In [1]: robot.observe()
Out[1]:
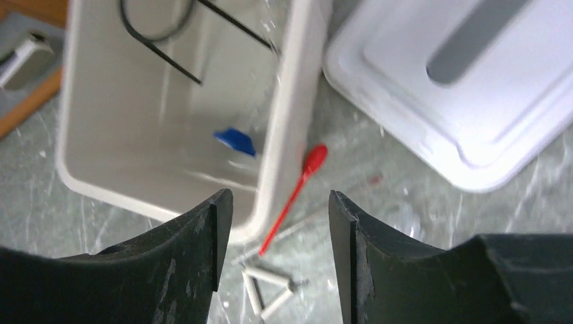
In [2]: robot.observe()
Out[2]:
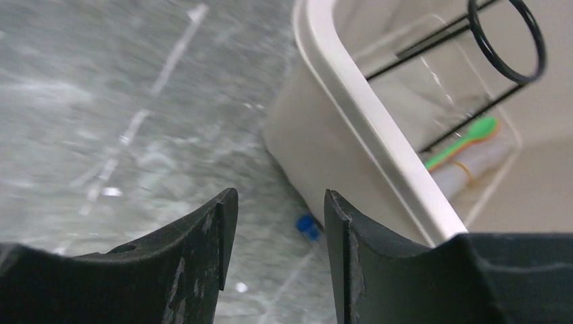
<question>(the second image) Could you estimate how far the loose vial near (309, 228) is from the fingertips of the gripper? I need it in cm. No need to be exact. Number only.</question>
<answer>10</answer>
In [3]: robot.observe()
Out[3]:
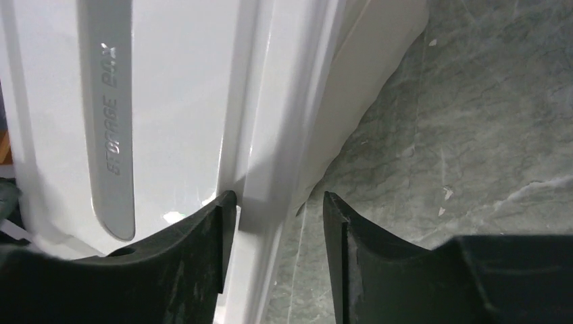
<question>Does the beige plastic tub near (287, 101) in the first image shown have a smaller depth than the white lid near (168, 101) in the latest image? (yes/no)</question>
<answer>No</answer>
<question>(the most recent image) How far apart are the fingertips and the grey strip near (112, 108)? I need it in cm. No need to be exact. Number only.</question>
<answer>11</answer>
